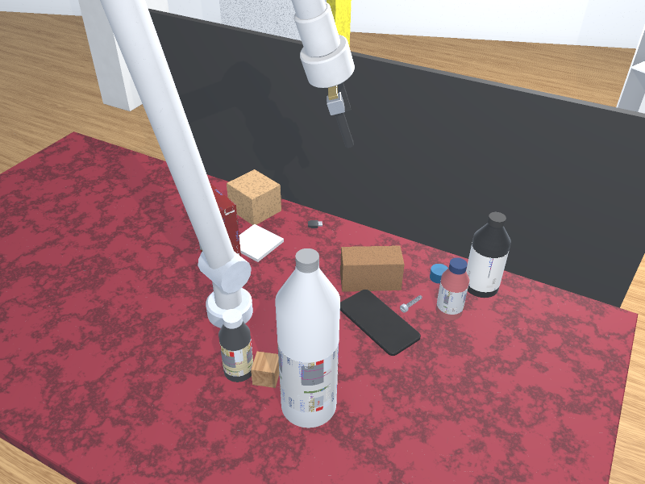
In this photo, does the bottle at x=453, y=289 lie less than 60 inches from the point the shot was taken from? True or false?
true
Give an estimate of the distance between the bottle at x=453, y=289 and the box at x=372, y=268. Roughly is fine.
approximately 6 inches
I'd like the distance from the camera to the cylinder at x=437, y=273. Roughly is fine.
approximately 46 inches
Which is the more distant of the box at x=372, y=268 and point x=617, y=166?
point x=617, y=166
